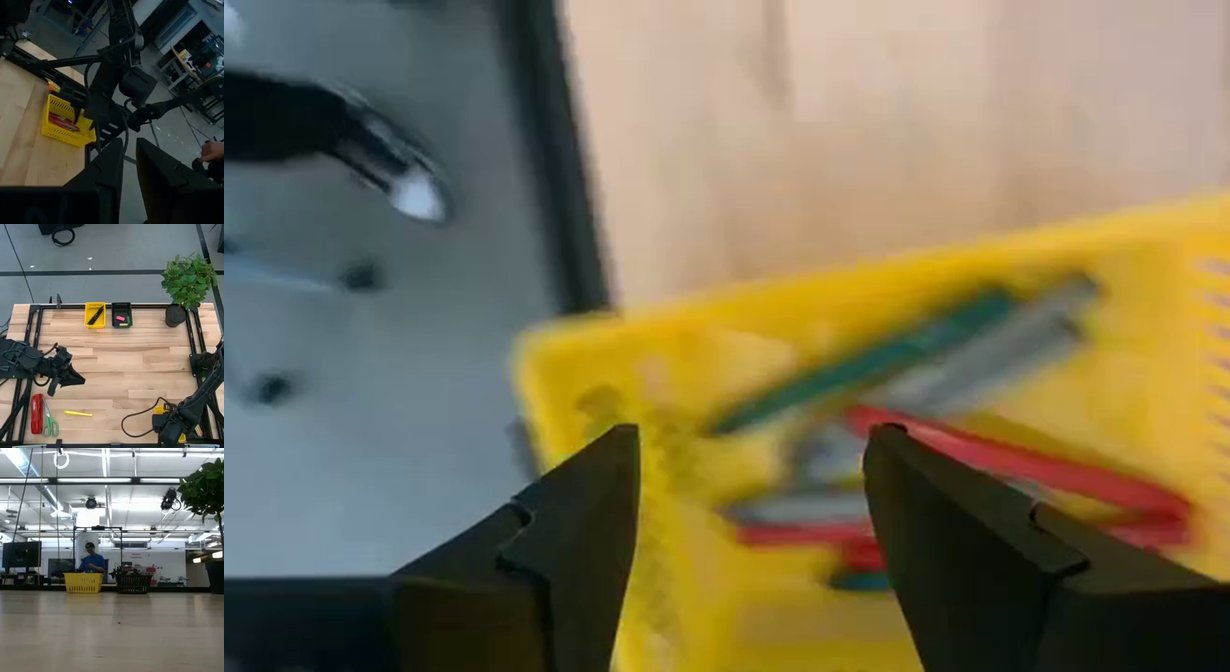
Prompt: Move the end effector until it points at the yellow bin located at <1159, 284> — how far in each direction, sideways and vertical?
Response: 3.6in to the right and 0.8in up

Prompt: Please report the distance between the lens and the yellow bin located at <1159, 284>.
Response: 5.3in

